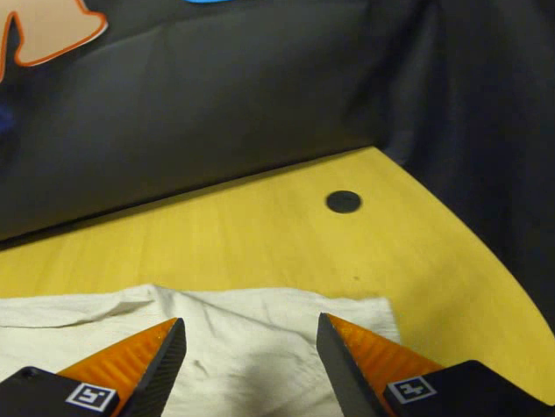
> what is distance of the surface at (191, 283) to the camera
0.321 m.
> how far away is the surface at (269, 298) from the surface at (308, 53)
0.365 m.
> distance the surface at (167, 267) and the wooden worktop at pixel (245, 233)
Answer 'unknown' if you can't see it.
0.121 m.
